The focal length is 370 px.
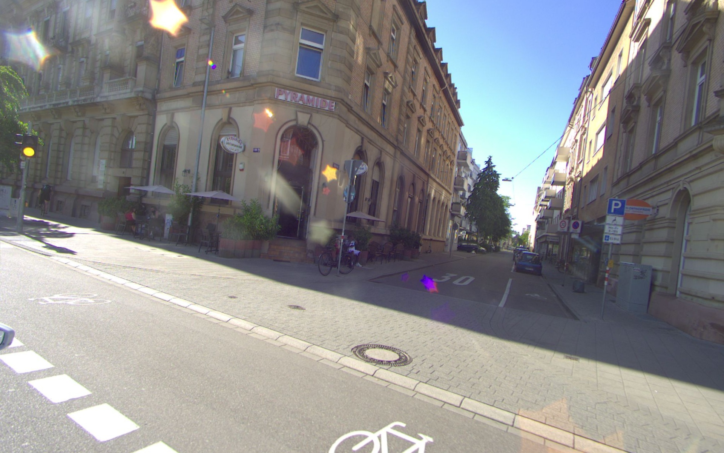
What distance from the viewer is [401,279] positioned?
14.2 meters

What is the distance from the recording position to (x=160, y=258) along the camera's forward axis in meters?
10.8

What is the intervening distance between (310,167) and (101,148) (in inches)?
520

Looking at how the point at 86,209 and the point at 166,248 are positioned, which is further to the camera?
the point at 86,209

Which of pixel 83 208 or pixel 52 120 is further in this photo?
pixel 52 120

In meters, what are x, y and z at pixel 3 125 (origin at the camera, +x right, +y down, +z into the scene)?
(-17.72, -5.27, 18.32)

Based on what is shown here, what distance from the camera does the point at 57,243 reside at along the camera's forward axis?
1130cm

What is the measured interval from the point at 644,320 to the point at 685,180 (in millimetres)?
4002

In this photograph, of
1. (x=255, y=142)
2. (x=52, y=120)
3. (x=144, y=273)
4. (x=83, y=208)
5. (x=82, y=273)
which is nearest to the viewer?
(x=82, y=273)

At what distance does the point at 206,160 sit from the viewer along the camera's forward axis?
51.7 ft

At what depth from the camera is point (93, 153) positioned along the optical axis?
21764mm

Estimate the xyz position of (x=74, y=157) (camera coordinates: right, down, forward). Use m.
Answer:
(-17.16, -4.49, 22.08)

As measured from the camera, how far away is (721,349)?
7621 millimetres

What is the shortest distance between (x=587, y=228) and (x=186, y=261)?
20127 mm

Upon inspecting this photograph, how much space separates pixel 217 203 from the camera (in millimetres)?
15414

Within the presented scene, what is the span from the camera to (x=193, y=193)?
15.3m

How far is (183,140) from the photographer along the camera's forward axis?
54.7 ft

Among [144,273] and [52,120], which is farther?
[52,120]

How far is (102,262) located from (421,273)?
12.3 meters

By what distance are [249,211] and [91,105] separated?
1427 centimetres

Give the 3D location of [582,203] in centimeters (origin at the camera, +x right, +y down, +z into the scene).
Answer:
(1659, -242, 2824)

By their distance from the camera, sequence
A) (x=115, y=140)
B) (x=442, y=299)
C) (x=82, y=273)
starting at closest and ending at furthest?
(x=82, y=273), (x=442, y=299), (x=115, y=140)

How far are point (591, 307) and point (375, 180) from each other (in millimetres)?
11305
